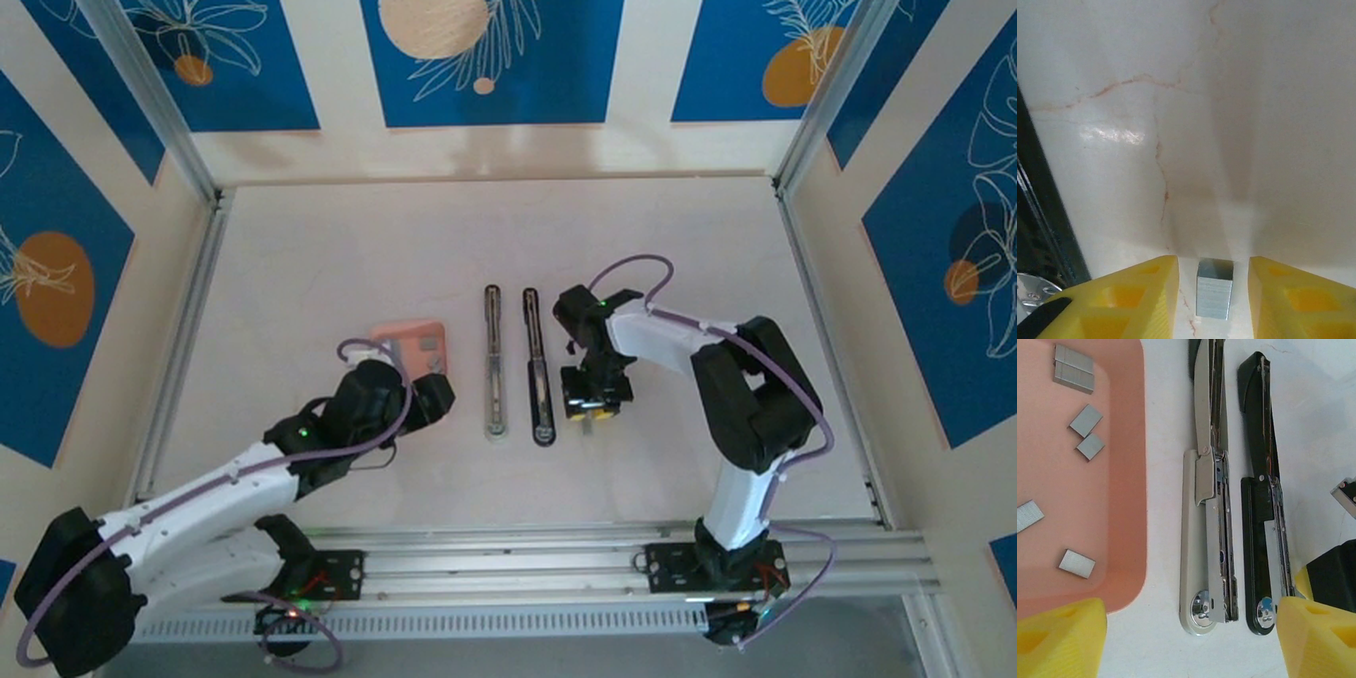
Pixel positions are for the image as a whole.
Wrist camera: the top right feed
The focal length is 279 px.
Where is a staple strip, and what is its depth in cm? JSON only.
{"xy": [1215, 289], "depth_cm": 10.6}
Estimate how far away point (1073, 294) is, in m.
0.065
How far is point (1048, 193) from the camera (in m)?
0.084
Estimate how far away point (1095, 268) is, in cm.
10.8
